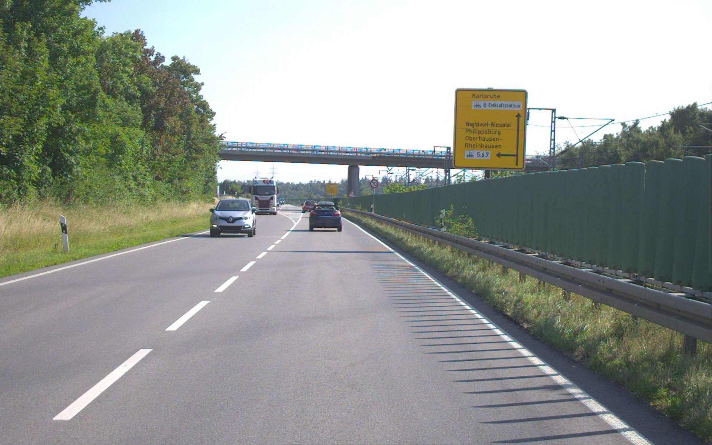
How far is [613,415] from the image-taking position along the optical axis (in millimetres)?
9190

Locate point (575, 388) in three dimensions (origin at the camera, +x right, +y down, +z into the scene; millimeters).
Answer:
(1820, 1392, 10416)

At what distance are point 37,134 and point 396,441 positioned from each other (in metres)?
37.2

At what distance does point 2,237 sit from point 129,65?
126 ft

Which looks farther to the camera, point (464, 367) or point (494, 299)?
point (494, 299)

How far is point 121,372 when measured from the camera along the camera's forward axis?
35.7 ft

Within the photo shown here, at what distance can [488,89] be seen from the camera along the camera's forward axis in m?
39.9

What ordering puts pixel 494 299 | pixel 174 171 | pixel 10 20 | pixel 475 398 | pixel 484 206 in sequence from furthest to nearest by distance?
pixel 174 171 > pixel 10 20 > pixel 484 206 > pixel 494 299 > pixel 475 398

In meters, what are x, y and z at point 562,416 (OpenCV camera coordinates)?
(1.49, 1.41, 9.05)

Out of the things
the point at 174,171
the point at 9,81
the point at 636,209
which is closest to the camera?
the point at 636,209

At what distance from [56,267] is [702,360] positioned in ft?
60.6

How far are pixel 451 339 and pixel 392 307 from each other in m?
3.80

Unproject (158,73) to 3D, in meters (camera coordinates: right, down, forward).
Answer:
(-11.44, -8.38, 74.29)

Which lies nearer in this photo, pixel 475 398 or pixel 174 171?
pixel 475 398

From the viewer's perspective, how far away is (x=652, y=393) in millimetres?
9893

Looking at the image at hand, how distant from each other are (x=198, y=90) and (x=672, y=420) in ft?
229

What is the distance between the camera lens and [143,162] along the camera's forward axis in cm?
6365

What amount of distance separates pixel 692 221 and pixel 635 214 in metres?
2.05

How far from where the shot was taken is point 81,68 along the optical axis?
154 ft

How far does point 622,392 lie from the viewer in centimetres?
1029

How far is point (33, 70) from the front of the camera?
43163mm

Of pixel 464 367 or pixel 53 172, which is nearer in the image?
pixel 464 367

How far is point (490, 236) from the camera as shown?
2684 centimetres
